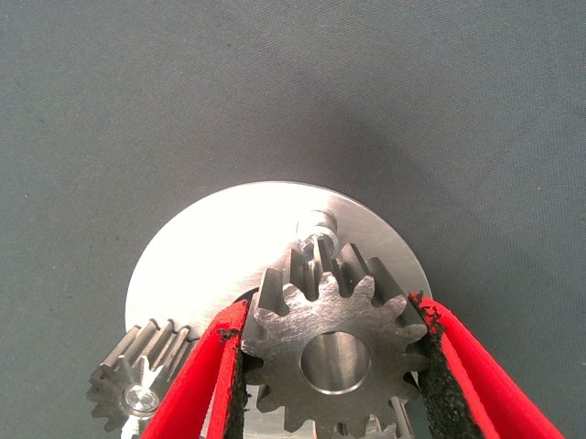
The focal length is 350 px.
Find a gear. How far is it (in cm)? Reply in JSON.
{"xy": [332, 331], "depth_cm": 7.4}
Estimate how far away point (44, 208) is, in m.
0.15
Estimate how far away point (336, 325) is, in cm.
7.3
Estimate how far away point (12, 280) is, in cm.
15.7
